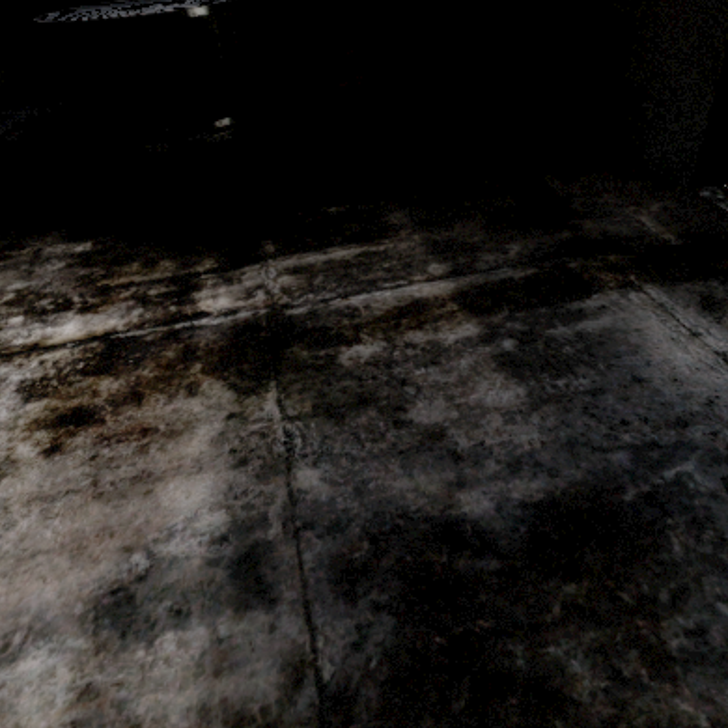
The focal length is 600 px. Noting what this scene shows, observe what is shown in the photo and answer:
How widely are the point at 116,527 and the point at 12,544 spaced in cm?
53

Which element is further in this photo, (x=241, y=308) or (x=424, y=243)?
(x=424, y=243)

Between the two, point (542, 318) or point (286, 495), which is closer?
point (286, 495)

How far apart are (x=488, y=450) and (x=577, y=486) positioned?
51cm

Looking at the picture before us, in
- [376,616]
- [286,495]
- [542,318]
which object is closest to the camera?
[376,616]

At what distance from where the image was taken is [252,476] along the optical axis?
10.6ft

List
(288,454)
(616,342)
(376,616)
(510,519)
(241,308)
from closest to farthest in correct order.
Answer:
(376,616), (510,519), (288,454), (616,342), (241,308)

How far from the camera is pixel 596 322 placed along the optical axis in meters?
4.15

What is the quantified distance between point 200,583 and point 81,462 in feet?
4.19

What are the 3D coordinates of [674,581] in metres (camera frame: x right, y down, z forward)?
(1.33, 0.93, 2.40)

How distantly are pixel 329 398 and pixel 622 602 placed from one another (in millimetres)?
2047

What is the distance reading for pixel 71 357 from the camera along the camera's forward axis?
448cm

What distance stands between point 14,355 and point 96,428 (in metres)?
1.35

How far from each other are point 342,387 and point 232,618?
1.69 m

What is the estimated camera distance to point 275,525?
2917mm

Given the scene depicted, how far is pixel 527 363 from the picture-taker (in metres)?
3.83

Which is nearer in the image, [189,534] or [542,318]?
[189,534]

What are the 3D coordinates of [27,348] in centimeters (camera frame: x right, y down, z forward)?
(-254, -9, 467)

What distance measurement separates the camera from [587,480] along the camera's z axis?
2940mm

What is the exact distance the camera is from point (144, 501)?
3.16 metres

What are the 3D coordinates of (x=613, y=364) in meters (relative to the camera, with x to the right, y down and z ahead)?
(1.57, 0.02, 3.72)

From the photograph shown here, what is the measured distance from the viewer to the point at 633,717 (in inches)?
77.4

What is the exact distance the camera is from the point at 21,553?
2.95m
